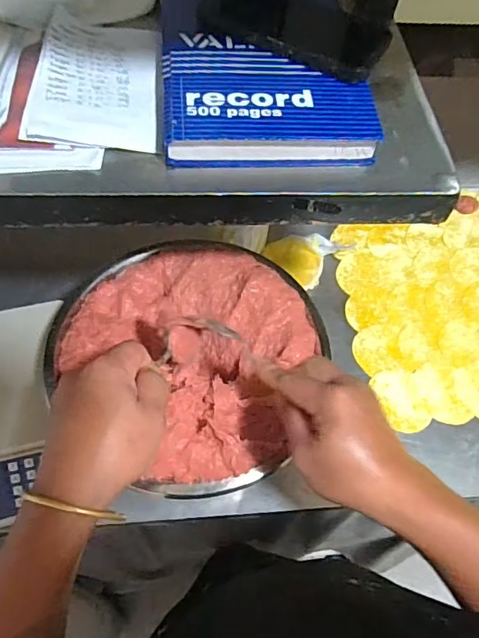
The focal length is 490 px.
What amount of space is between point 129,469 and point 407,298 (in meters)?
0.513

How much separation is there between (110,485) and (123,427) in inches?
1.47

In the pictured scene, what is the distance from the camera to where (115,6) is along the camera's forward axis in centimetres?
49.3

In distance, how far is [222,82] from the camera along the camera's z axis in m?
0.411

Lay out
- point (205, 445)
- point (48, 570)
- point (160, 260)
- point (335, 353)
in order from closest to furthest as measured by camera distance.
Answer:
point (48, 570) < point (205, 445) < point (160, 260) < point (335, 353)

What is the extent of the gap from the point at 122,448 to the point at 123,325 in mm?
206

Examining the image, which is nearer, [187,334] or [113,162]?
[113,162]

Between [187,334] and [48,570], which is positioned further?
[187,334]

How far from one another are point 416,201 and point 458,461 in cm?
34.9

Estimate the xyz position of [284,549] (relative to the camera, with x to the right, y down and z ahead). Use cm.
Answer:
(8.5, 43.7, 92.4)

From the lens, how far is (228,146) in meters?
0.394

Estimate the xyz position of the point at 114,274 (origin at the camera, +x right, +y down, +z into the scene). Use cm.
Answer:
(-14.3, -5.1, 56.3)

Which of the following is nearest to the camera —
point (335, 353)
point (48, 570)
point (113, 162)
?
point (48, 570)

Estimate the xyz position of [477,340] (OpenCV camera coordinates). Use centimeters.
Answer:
(33.3, 3.1, 67.9)

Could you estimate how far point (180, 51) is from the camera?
16.98 inches

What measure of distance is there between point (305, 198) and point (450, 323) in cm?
39.0

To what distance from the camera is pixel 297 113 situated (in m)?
0.397

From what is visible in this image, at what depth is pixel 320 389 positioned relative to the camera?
0.358m

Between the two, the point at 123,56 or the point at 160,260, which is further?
the point at 160,260

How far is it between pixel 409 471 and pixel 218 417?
0.174m

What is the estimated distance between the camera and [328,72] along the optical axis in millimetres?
424

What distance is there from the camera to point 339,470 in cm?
34.7

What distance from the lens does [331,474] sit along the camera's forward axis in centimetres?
34.9
